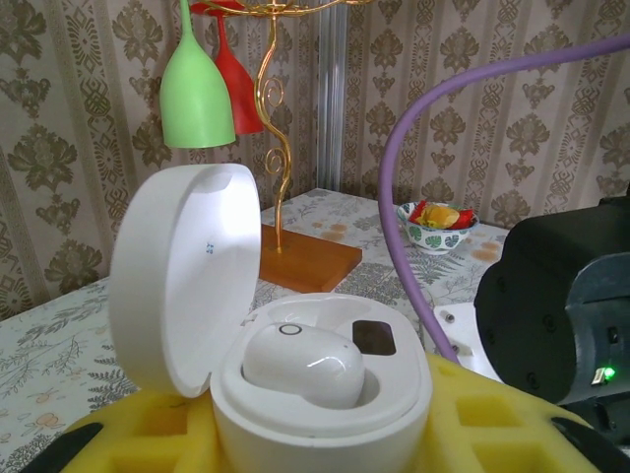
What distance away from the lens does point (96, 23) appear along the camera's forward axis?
0.439 metres

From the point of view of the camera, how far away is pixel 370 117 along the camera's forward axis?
0.821 meters

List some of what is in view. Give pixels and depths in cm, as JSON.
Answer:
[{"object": "white charging case", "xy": [315, 426], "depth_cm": 5.3}]

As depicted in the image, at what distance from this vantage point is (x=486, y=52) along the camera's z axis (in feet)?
2.169

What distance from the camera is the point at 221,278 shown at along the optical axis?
9.0 centimetres

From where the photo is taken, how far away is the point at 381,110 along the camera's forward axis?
0.801 metres

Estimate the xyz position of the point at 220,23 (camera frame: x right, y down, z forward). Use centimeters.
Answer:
(-13.4, -29.1, 51.8)

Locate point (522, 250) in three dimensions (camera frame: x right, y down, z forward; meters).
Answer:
(0.078, 0.005, 0.146)

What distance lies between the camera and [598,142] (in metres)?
0.613

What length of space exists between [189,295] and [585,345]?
12.6 cm

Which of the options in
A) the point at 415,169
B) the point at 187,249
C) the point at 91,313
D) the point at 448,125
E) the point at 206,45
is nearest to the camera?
the point at 187,249

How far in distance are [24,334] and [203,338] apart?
0.432 m

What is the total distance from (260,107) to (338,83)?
42.2cm

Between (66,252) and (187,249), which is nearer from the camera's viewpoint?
(187,249)

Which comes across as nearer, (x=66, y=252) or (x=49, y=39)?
(x=49, y=39)

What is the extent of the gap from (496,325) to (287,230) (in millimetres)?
513

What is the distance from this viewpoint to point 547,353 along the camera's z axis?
13.7cm

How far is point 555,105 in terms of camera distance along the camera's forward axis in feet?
2.067
